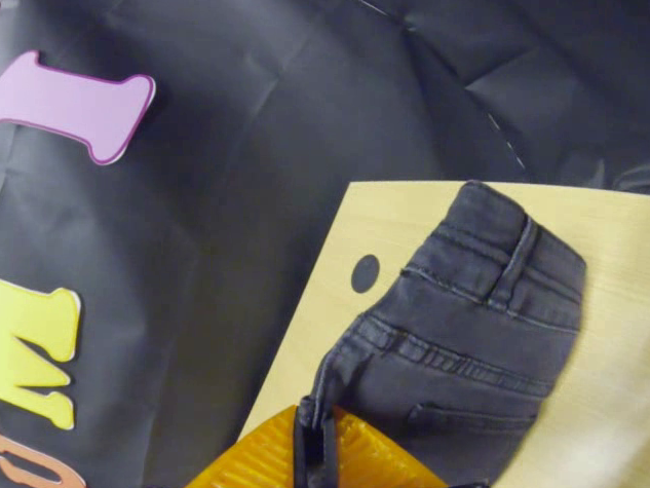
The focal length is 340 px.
In this image, the depth of the jeans near column 474, row 325 is roughly 15 cm.
Of the two, the surface at column 39, row 290 and the surface at column 451, row 37, the one nearest the camera is the surface at column 39, row 290.
Looking at the surface at column 153, row 109 and the surface at column 540, row 212, what sits nearer the lens is the surface at column 540, row 212.
The picture puts the surface at column 275, row 204 at a depth of 56 cm.
The estimated depth of the surface at column 302, row 348 from the camera is 52 cm.
The surface at column 85, row 181 sits 41 cm from the camera.
